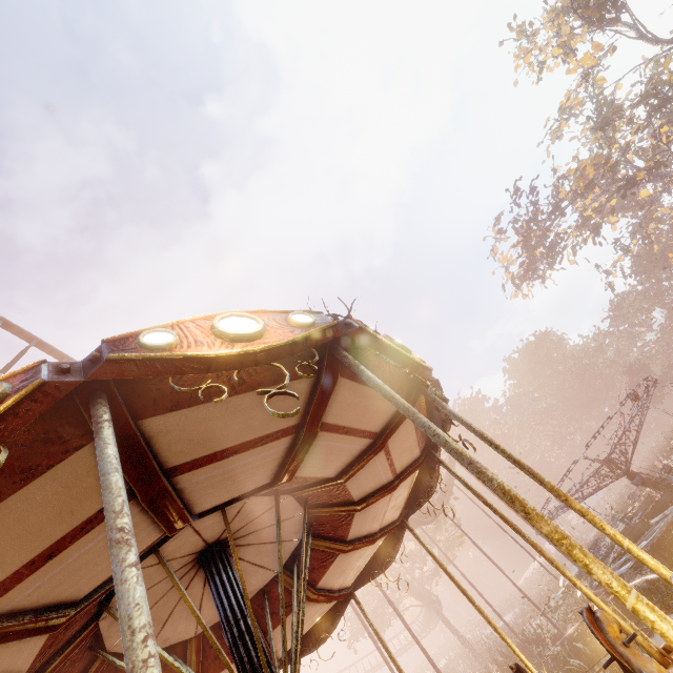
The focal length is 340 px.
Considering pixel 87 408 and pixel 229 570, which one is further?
pixel 229 570

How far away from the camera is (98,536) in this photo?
102 inches

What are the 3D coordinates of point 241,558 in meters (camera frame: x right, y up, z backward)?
(-1.46, -3.42, -5.17)

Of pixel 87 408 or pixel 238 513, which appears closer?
pixel 87 408

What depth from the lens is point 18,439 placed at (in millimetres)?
2080

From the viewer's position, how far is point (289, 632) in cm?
597

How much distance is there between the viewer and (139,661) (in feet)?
3.65

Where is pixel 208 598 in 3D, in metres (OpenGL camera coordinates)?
(-1.90, -3.91, -5.01)

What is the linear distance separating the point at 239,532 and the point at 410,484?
3.05 m

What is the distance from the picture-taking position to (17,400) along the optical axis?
184cm

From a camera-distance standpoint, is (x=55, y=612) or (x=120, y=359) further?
(x=55, y=612)

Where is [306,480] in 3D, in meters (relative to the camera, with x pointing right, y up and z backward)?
(-0.38, -1.81, -4.25)

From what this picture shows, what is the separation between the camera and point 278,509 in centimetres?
431

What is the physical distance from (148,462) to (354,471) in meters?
2.76

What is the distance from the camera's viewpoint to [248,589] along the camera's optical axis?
5.40 meters

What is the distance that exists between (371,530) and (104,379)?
5.45m

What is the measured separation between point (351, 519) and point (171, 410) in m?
4.08

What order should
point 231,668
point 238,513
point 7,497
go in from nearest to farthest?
point 7,497, point 231,668, point 238,513

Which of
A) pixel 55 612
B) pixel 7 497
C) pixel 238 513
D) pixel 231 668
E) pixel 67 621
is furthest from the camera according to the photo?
pixel 238 513

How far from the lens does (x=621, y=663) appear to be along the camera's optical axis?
2211 millimetres

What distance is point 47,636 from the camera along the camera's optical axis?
9.36 feet

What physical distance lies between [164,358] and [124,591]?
4.11 feet

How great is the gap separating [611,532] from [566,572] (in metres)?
1.93
